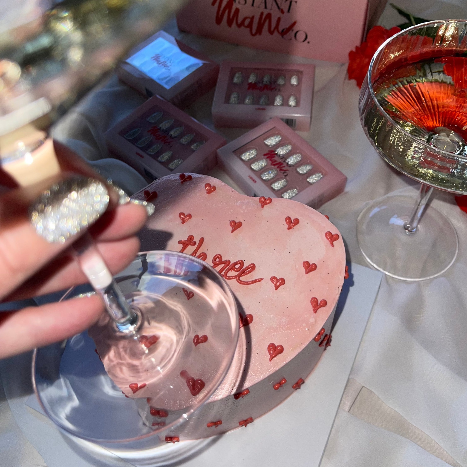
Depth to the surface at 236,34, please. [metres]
The surface at 236,34 sits about 0.332 m away.
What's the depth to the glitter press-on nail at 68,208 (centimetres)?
Depth: 16.5 cm.
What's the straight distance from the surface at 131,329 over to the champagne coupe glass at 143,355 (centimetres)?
Approximately 1.0 cm.
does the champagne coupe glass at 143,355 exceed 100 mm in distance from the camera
yes
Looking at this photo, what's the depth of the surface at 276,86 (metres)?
I'd say 0.315 m.
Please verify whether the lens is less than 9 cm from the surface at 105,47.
no
